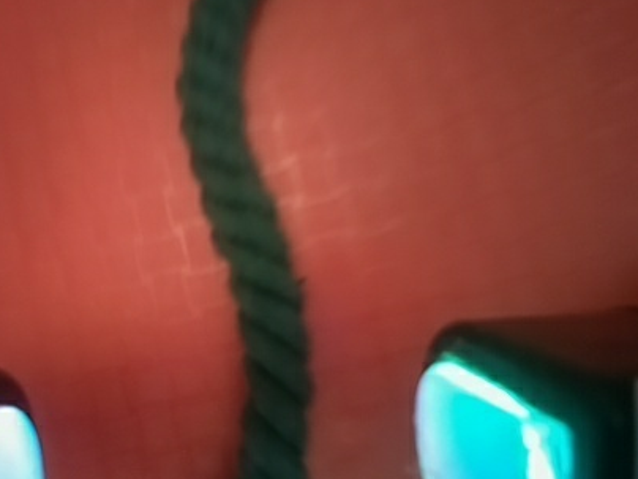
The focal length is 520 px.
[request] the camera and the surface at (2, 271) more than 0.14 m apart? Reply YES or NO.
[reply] NO
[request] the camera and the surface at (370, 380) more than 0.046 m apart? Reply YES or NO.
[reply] YES
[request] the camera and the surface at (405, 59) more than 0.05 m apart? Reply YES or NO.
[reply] YES
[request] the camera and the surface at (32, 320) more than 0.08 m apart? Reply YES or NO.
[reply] YES
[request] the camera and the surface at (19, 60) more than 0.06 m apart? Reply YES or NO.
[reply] YES
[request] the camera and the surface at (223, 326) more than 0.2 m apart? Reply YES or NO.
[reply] NO
